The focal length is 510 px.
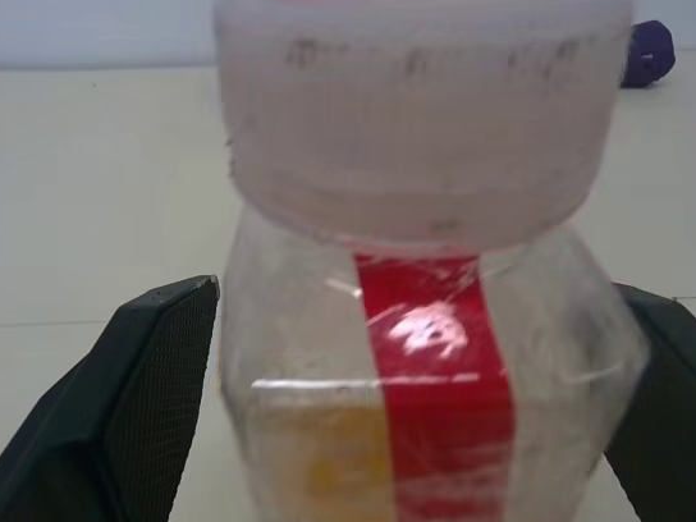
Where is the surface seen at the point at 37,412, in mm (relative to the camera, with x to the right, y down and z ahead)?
(-37, 18, 60)

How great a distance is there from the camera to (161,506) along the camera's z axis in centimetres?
7.0

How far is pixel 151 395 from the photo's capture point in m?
0.067

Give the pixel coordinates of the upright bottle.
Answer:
[429, 323]

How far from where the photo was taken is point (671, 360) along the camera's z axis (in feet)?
0.228

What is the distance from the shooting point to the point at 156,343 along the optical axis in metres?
0.070

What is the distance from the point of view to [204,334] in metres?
0.087

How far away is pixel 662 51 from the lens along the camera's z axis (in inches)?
15.78

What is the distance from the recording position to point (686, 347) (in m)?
0.068

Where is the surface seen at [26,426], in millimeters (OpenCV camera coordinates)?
(-38, 19, 59)

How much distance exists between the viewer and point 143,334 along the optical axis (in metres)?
0.069
